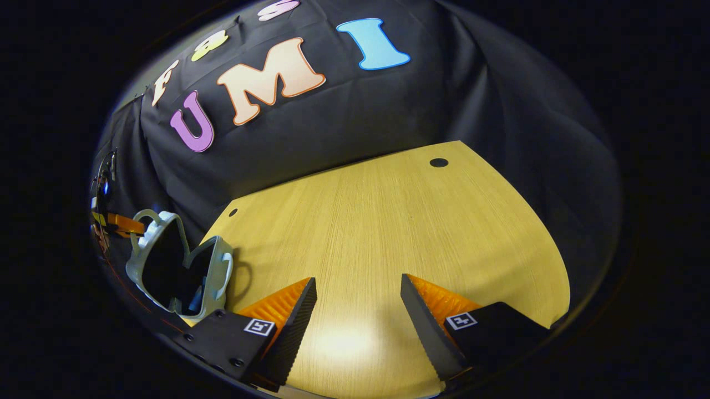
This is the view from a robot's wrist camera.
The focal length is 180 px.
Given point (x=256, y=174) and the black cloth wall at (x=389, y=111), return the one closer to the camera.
The black cloth wall at (x=389, y=111) is closest.
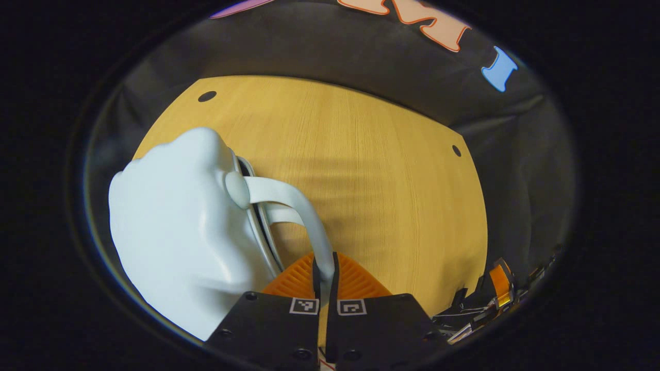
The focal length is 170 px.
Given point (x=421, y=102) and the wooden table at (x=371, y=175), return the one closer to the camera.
The wooden table at (x=371, y=175) is closest.
